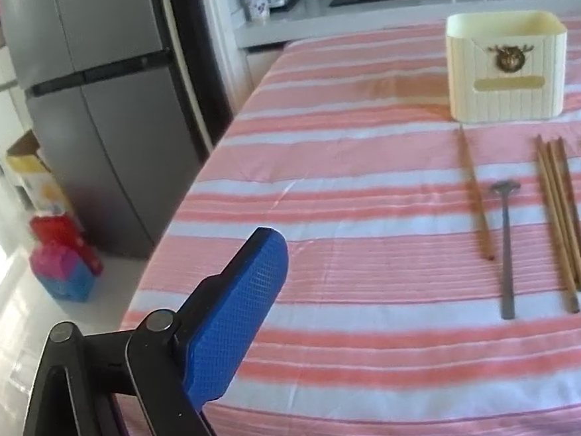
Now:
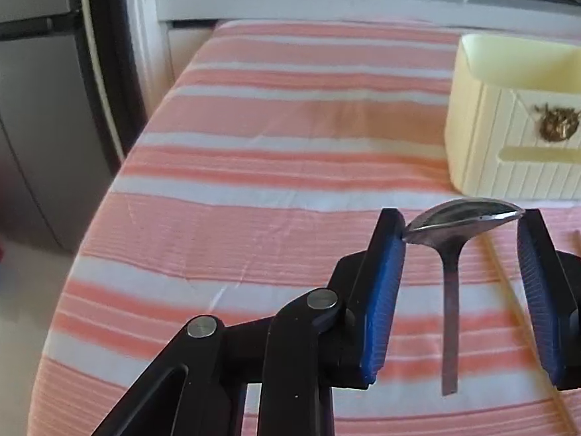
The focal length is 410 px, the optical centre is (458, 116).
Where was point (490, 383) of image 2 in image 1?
[451, 219]
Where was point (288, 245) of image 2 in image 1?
[337, 157]
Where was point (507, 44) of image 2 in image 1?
[483, 17]
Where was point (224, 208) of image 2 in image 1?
[296, 144]
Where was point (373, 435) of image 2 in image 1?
[372, 246]
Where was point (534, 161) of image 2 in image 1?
[502, 89]
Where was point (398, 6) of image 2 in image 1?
[425, 11]
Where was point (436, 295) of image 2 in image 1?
[427, 175]
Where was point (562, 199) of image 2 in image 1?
[532, 119]
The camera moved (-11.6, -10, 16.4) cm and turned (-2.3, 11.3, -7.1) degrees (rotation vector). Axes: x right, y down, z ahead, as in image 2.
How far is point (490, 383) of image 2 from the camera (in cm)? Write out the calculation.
In image 1: (451, 219)
Lens distortion: too large to triangulate
Depth by eye: about 23.5 cm
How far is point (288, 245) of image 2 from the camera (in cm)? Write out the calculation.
In image 1: (337, 157)
Lens distortion: too large to triangulate
Depth by eye: about 30.7 cm
